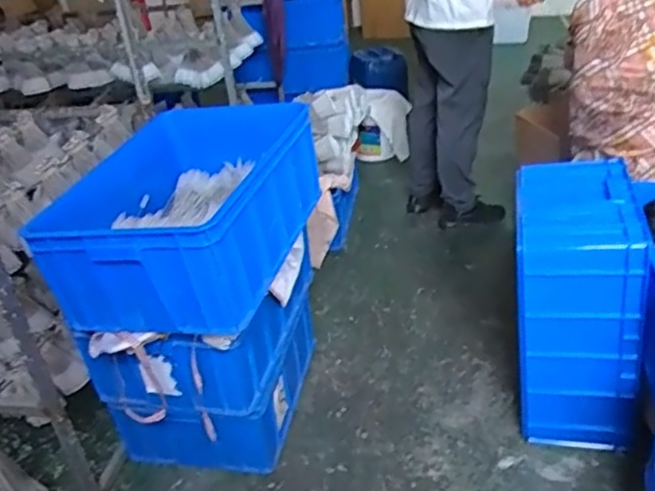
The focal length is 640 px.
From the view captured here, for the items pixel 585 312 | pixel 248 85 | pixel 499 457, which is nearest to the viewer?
pixel 585 312

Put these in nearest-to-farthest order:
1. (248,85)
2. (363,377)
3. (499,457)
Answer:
1. (499,457)
2. (363,377)
3. (248,85)

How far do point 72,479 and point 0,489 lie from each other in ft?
0.683

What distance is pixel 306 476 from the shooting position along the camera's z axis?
1483 mm

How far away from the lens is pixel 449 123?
6.719ft

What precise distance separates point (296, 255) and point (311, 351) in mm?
405

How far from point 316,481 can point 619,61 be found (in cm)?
115.8

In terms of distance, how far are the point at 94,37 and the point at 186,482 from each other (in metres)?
1.510

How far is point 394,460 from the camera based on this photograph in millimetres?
1509

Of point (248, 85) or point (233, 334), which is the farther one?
point (248, 85)

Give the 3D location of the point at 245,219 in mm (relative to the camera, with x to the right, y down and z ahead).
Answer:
(-149, -47, 1152)

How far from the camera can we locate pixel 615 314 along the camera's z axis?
4.163 feet

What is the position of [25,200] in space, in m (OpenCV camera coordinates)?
(-0.594, -0.088, 1.255)

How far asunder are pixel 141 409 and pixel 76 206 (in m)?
0.470

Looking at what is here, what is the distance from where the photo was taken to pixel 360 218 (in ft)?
7.814

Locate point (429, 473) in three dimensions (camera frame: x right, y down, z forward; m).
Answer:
(0.236, 0.524, 1.471)

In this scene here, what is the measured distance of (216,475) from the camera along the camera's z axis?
1.491 metres

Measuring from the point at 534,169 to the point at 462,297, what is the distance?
63.8 centimetres

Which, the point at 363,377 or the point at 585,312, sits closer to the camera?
the point at 585,312

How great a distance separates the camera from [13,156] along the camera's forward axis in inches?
60.37

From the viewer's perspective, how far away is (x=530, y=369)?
1.383 metres

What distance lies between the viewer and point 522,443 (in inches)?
59.40

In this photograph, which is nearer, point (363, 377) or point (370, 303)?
point (363, 377)
